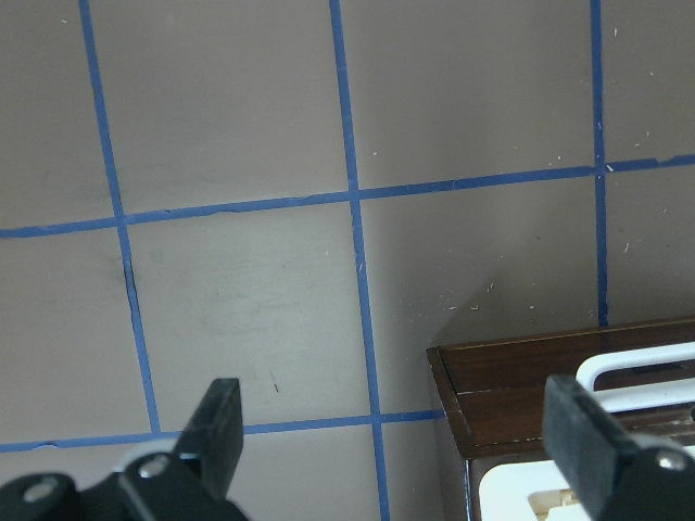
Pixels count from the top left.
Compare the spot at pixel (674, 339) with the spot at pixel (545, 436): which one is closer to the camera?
Closer: the spot at pixel (545, 436)
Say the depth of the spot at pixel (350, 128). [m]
The depth is 0.491 m.
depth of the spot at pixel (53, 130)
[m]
Maybe 0.499 m.
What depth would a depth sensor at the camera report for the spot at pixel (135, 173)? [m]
Roughly 0.503 m.
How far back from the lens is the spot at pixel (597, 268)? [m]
0.504 m from the camera.
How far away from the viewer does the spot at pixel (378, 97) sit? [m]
The camera is 0.486 m from the spot at pixel (378, 97).
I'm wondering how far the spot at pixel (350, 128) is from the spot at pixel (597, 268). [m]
Looks like 0.281 m.
